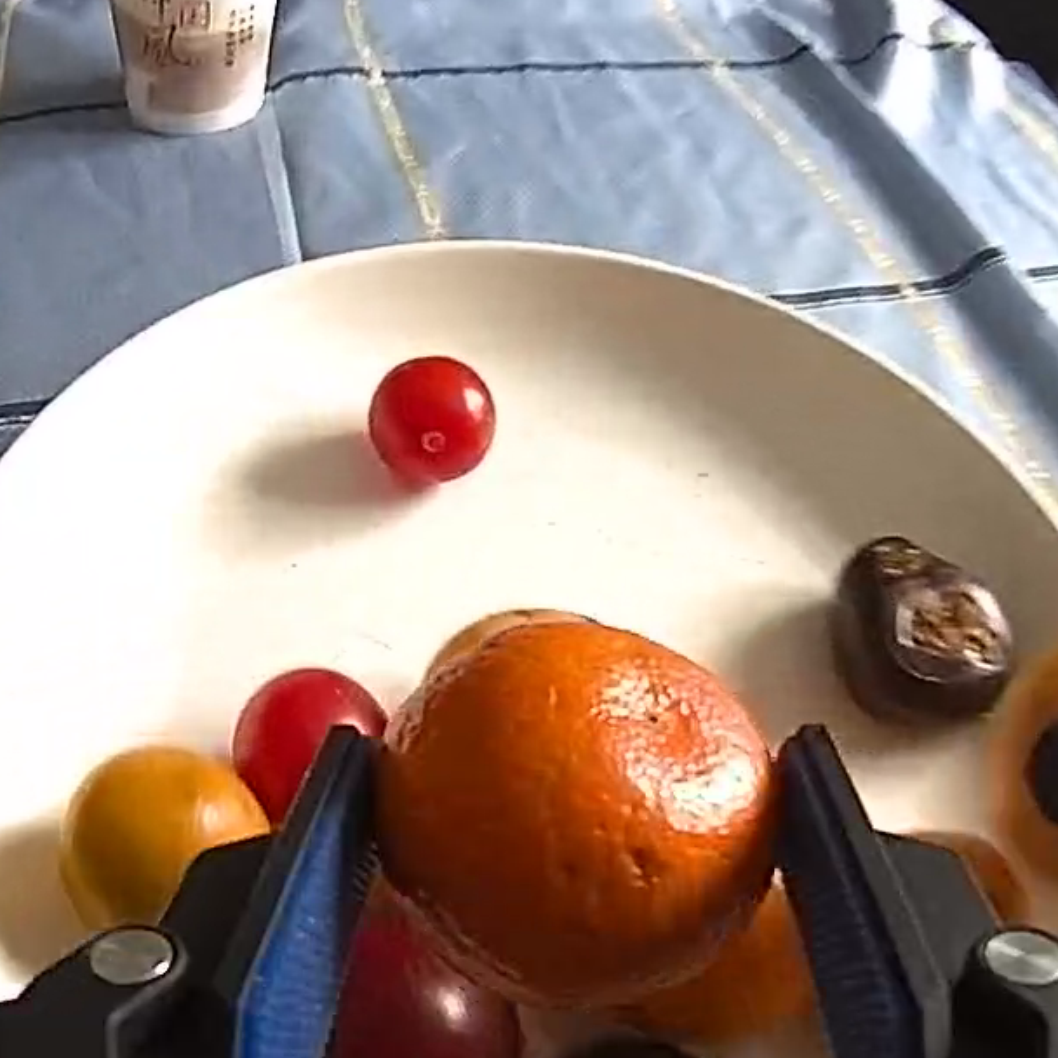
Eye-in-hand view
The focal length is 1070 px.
Starting at the camera, which would the arm touch after the longer straight move, the red cherry tomato near column 430, row 420 or the orange mandarin near column 578, row 808? -> the red cherry tomato
If they were exactly equal in size, which would fill more of the frame: the red cherry tomato near column 430, row 420 or the orange mandarin near column 578, row 808? -> the orange mandarin
